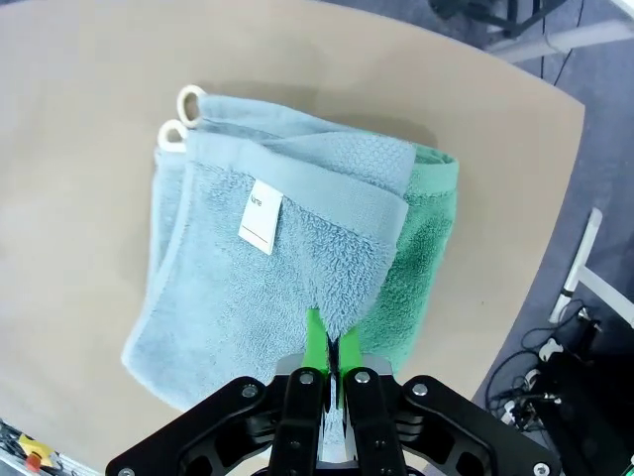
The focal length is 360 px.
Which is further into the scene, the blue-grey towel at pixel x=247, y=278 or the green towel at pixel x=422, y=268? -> the green towel
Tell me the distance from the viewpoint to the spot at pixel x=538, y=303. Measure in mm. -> 1279mm
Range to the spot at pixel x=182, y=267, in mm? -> 220mm
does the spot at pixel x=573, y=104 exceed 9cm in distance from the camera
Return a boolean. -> true
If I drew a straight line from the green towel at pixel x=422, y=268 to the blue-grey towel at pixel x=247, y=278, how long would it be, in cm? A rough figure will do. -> 11cm
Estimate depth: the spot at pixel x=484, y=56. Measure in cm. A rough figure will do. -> 21cm
